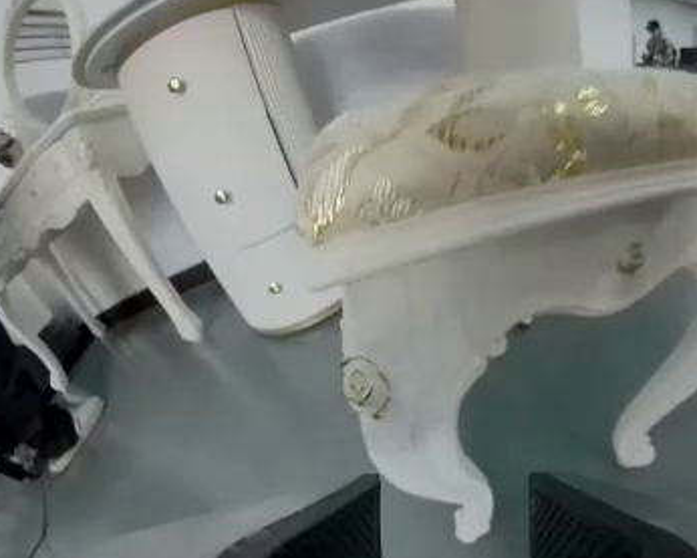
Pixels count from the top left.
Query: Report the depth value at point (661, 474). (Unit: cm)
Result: 18.4
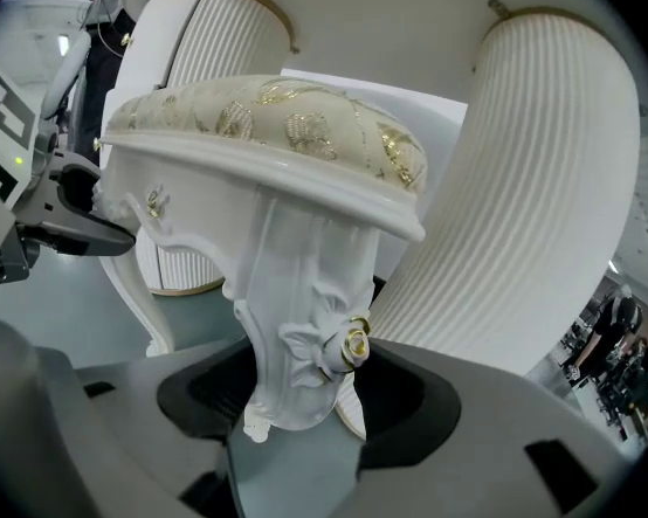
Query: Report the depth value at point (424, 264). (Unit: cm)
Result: 22.0
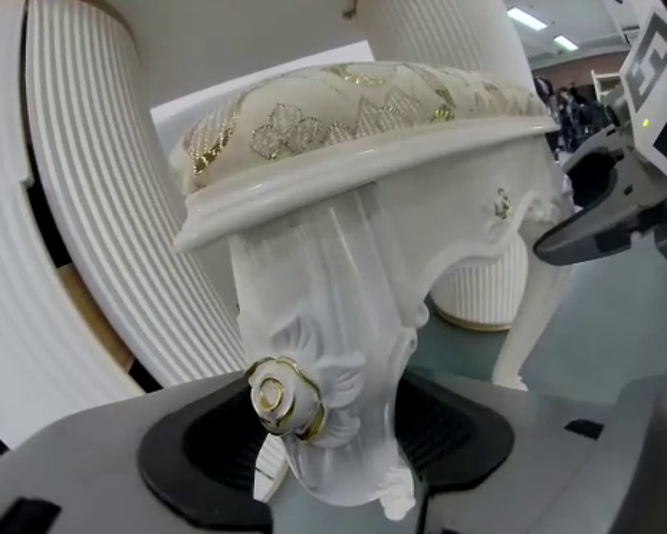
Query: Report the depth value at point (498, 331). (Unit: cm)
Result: 37.9
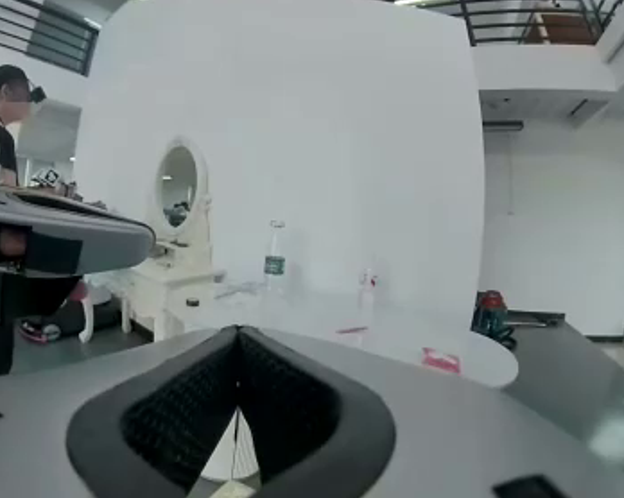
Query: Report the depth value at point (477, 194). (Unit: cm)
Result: 100.6
